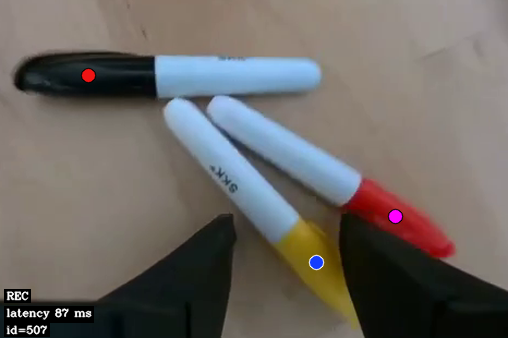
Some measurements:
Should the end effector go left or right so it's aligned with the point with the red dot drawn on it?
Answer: Left.
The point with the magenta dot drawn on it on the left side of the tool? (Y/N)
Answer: N.
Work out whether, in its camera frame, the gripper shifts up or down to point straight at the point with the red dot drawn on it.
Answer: Up.
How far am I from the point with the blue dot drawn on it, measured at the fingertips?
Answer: About 1.5 cm.
